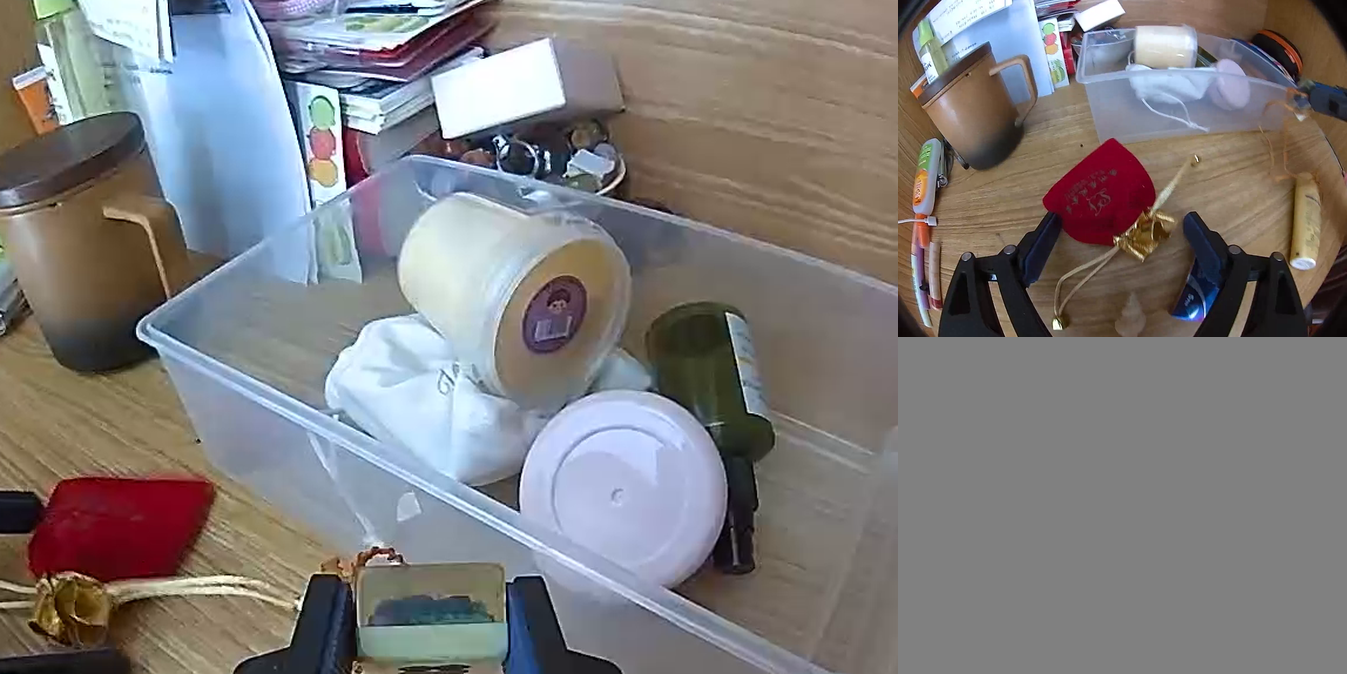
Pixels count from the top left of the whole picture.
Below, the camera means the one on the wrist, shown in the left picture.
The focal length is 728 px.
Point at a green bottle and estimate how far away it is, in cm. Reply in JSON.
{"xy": [719, 377], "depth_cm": 23.4}
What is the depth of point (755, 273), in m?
0.248
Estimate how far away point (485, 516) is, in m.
0.169
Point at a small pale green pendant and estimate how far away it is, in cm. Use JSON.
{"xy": [431, 608], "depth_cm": 11.6}
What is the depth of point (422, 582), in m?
0.123
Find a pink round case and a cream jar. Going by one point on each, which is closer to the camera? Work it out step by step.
Pink round case: pixel (623, 479), depth ≈ 20.1 cm
Cream jar: pixel (510, 291), depth ≈ 22.7 cm
Depths: 20.1 < 22.7
Closer to the camera: pink round case
